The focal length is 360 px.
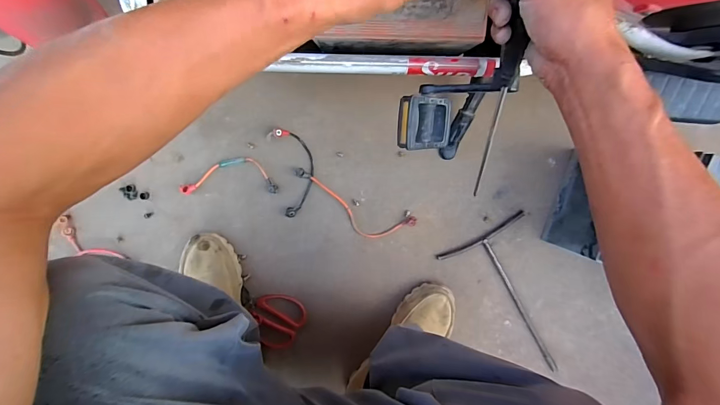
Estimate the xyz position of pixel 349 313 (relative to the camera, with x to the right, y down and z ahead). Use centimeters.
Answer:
(-1.9, 20.8, 67.2)

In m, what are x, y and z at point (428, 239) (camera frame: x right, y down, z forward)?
(0.128, 0.068, 0.667)

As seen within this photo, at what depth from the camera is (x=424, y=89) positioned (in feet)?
1.397

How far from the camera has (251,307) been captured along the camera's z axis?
0.664m

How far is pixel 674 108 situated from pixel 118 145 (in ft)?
2.133

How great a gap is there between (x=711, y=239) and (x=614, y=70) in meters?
0.123

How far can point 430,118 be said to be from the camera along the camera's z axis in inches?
17.00

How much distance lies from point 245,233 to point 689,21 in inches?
29.08

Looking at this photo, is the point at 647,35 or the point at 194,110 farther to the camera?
the point at 647,35

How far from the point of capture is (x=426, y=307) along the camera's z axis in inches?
24.89

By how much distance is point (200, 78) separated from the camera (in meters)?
0.233

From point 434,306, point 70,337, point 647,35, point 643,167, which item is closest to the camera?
point 70,337

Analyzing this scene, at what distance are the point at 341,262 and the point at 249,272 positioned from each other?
0.568 ft

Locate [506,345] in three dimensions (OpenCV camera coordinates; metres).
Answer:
(0.283, 0.275, 0.689)

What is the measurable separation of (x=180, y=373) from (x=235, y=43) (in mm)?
240

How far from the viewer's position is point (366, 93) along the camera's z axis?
625 millimetres

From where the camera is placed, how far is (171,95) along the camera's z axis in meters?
0.226

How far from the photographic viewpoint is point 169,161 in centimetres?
65.3

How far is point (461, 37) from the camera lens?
361 millimetres

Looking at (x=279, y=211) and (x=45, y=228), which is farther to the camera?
(x=279, y=211)

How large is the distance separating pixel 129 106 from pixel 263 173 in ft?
1.449

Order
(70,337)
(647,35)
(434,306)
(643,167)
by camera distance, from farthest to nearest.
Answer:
(434,306)
(647,35)
(643,167)
(70,337)

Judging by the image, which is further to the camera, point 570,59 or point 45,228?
point 570,59
